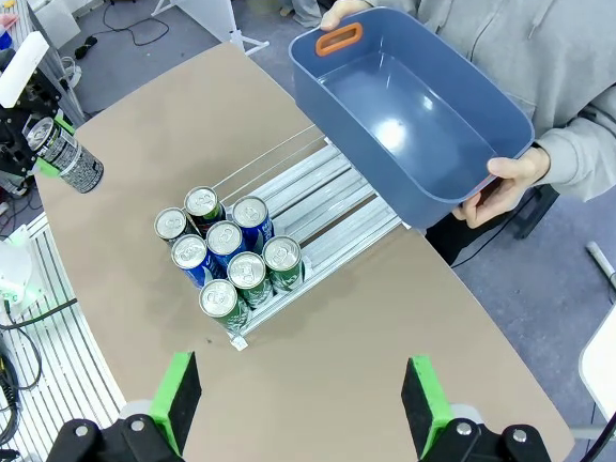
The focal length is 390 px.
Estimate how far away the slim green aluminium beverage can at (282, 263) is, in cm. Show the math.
True span ≈ 4.3 cm
Endpoints: (270, 268), (300, 257)
Span in the image = √((300 − 270)² + (268 − 257)²) = 32 px
Depth = focal length × true span ÷ span in the image = 390 × 4.3 ÷ 32 = 52.4 cm
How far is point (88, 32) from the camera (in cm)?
226.0
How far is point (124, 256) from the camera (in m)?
0.684
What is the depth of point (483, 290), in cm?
152.7
